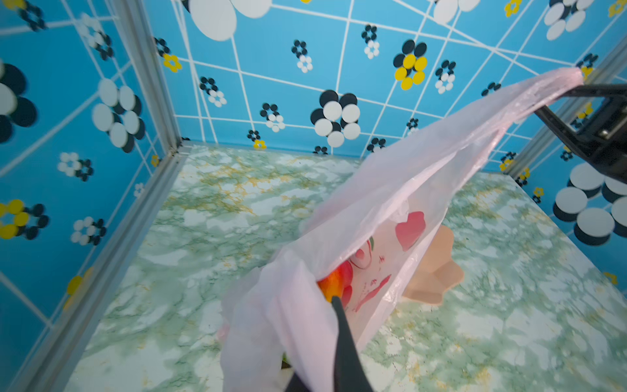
Give the depth of the point at [166, 330] relative to the camera. I need it in cm. Tell me briefly. Answer: 33 centimeters, roughly.
Work out how far the point at [259, 26] is from the camera's viewpoint. I need it in cm. Answer in a sentence. Answer: The point at [259, 26] sits about 49 centimeters away.
Please tell me the depth of the point at [327, 361] as seen from the camera. I need it in cm. Answer in a sentence. Answer: I'd estimate 6 centimeters.
Is the separation between the point at [410, 352] and the camera under 20 centimeters? True or false? Answer: False
For this photo, is the point at [243, 225] or the point at [212, 153] closer to the camera? Answer in a sentence. Answer: I'd say the point at [243, 225].
Is the point at [301, 349] in excess of 10 centimeters from the lens? True or false? Answer: False
